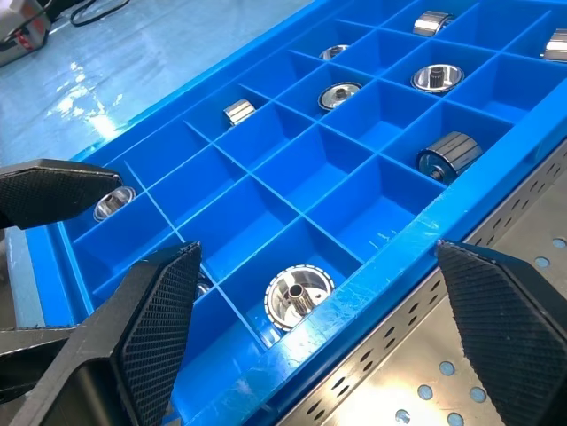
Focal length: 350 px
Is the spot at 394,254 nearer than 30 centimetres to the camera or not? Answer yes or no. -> Yes
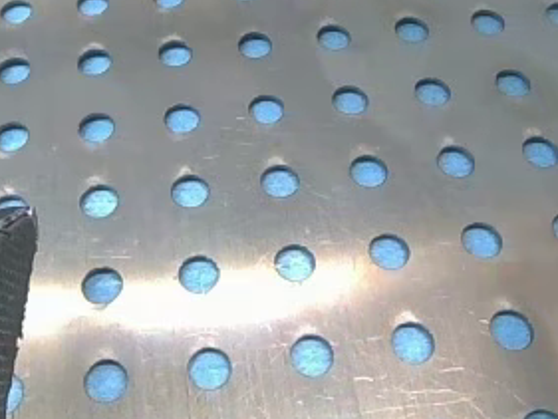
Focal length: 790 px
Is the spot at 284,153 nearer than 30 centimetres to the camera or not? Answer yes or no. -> Yes
